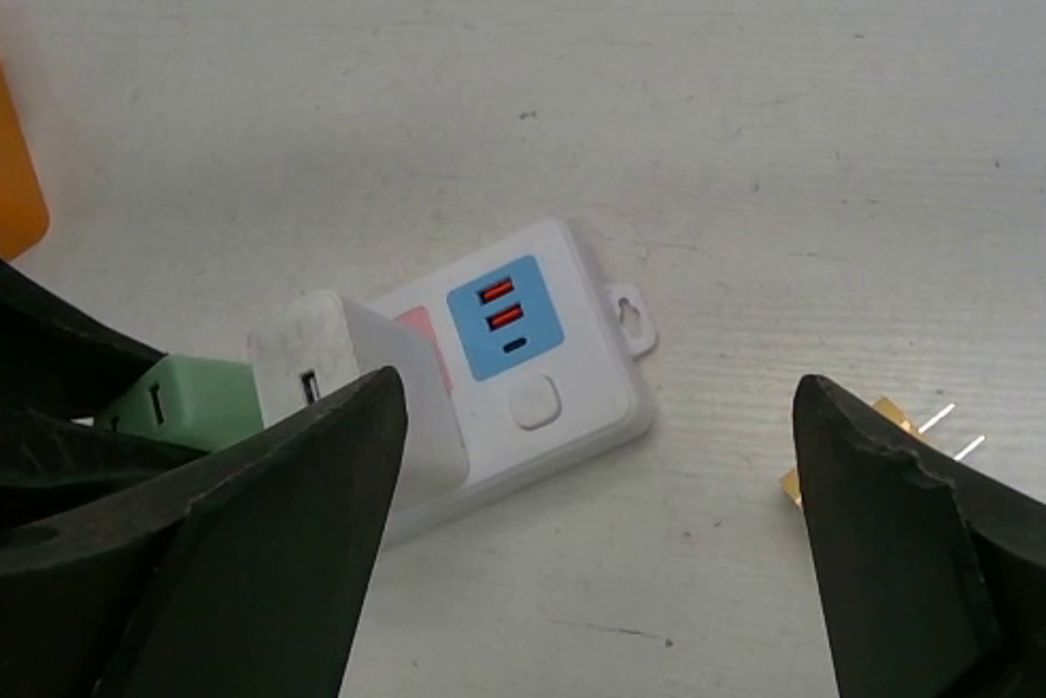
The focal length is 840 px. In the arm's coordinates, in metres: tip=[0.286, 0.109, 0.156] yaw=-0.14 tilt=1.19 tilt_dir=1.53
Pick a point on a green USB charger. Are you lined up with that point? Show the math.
Green USB charger: pixel (194, 401)
Spot straight below the gripper: (715, 470)
Offset right in the image ~ -0.132 m
Offset up in the image ~ 0.013 m
Image right, in the arm's axes = (cos(yaw), sin(yaw)) = (cos(-0.14), sin(-0.14)) = (0.990, -0.140)
Image up, in the arm's axes = (-sin(yaw), cos(yaw)) = (0.140, 0.990)
Move = offset right * image right + offset up * image up = -0.132 * (0.990, -0.140) + 0.013 * (0.140, 0.990) = (-0.129, 0.031) m
New position = tip + move = (0.286, 0.109) + (-0.129, 0.031) = (0.157, 0.140) m
Length of the move = sqrt((-0.129)**2 + 0.031**2) = 0.133 m
Lined up (within 0.02 m)? 0.133 >= 0.02, so no
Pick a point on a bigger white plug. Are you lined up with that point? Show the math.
Bigger white plug: pixel (326, 341)
Spot straight below the gripper: (715, 470)
Offset right in the image ~ -0.094 m
Offset up in the image ~ 0.028 m
Image right, in the arm's axes = (cos(yaw), sin(yaw)) = (cos(-0.14), sin(-0.14)) = (0.990, -0.140)
Image up, in the arm's axes = (-sin(yaw), cos(yaw)) = (0.140, 0.990)
Move = offset right * image right + offset up * image up = -0.094 * (0.990, -0.140) + 0.028 * (0.140, 0.990) = (-0.089, 0.041) m
New position = tip + move = (0.286, 0.109) + (-0.089, 0.041) = (0.197, 0.150) m
Length of the move = sqrt((-0.089)**2 + 0.041**2) = 0.098 m
Lined up (within 0.02 m)? 0.098 >= 0.02, so no
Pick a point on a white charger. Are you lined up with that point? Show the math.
White charger: pixel (526, 364)
Spot straight below the gripper: (715, 470)
Offset right in the image ~ -0.056 m
Offset up in the image ~ 0.032 m
Image right, in the arm's axes = (cos(yaw), sin(yaw)) = (cos(-0.14), sin(-0.14)) = (0.990, -0.140)
Image up, in the arm's axes = (-sin(yaw), cos(yaw)) = (0.140, 0.990)
Move = offset right * image right + offset up * image up = -0.056 * (0.990, -0.140) + 0.032 * (0.140, 0.990) = (-0.051, 0.040) m
New position = tip + move = (0.286, 0.109) + (-0.051, 0.040) = (0.235, 0.149) m
Length of the move = sqrt((-0.051)**2 + 0.040**2) = 0.065 m
Lined up (within 0.02 m)? 0.065 >= 0.02, so no
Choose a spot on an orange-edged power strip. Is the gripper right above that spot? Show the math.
Orange-edged power strip: pixel (9, 215)
Spot straight below the gripper: (715, 470)
Offset right in the image ~ -0.300 m
Offset up in the image ~ 0.111 m
Image right, in the arm's axes = (cos(yaw), sin(yaw)) = (cos(-0.14), sin(-0.14)) = (0.990, -0.140)
Image up, in the arm's axes = (-sin(yaw), cos(yaw)) = (0.140, 0.990)
Move = offset right * image right + offset up * image up = -0.300 * (0.990, -0.140) + 0.111 * (0.140, 0.990) = (-0.281, 0.152) m
New position = tip + move = (0.286, 0.109) + (-0.281, 0.152) = (0.005, 0.261) m
Length of the move = sqrt((-0.281)**2 + 0.152**2) = 0.319 m
Lined up (within 0.02 m)? 0.319 >= 0.02, so no
